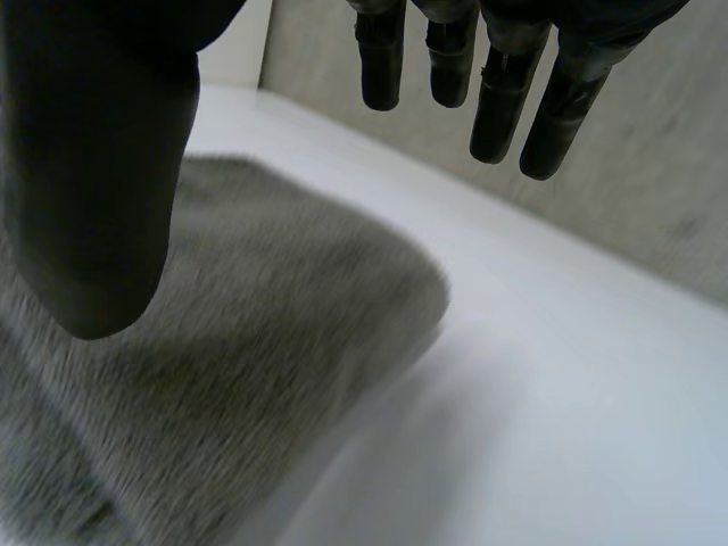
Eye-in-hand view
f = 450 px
Guess how far point (569, 421) is from the lens. Measure in cm. -> 26.1 cm
How much distance separates the camera from point (399, 200)? Measure in cm. -> 56.0 cm
More than 40 cm between the camera and point (605, 147)? -> yes
